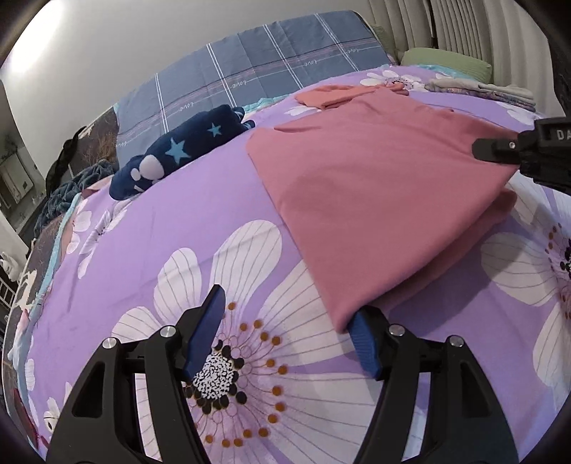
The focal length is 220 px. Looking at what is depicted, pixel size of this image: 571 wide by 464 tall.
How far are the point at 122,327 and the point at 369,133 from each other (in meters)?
0.310

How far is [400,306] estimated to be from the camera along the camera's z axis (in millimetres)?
106

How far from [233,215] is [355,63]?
1.083 metres

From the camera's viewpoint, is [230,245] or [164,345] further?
[230,245]

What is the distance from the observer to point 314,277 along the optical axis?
0.405ft

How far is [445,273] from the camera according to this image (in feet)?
0.352

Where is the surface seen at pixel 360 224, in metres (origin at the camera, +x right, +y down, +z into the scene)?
(0.046, -0.004, 0.126)

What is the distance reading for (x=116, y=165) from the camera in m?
0.861

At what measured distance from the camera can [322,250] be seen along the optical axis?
0.129 meters

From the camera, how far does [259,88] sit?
80.1 cm

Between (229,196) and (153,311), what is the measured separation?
0.144 meters

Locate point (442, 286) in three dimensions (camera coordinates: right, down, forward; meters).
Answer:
(0.096, 0.033, 0.104)

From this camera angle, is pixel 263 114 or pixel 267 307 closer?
pixel 267 307

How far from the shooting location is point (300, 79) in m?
0.818

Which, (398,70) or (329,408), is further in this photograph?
(398,70)

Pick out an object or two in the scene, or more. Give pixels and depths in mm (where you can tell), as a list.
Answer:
- pink garment [374,186]: 140 mm
- green pillow [446,61]
- blue plaid quilt [267,64]: 797 mm
- folded orange garment [332,95]
- purple flowered bedcover [160,228]: 243 mm
- navy star-print garment [178,150]: 388 mm

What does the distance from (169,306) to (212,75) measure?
3.344ft

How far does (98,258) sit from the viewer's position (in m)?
0.276
